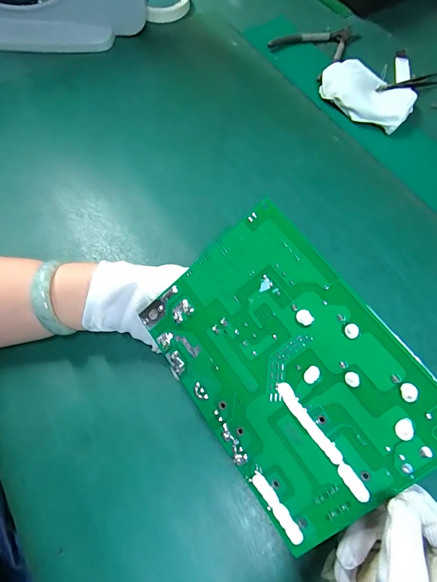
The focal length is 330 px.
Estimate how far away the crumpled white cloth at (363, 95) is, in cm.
46.9
